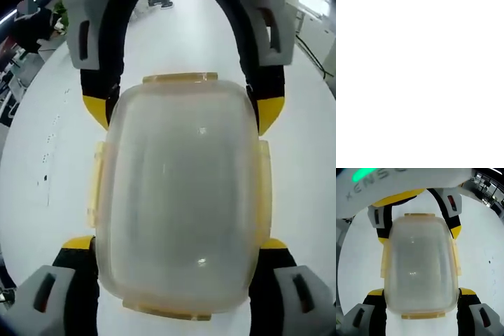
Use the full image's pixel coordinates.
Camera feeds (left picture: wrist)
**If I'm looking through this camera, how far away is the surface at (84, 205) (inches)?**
Around 7.1 inches.

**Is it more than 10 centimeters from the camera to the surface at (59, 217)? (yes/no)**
Yes.

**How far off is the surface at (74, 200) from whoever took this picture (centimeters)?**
Around 18.6 centimeters.

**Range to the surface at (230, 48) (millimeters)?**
Around 196 millimeters.

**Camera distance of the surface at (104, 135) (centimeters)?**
Around 19.7 centimeters.

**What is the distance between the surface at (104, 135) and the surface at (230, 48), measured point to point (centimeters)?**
Around 27.8 centimeters.

